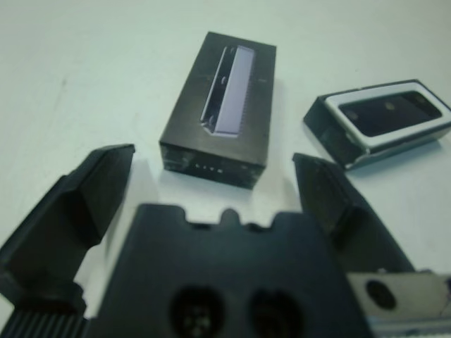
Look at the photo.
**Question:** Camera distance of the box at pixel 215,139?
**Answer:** 105 millimetres

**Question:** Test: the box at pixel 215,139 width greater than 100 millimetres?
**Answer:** no

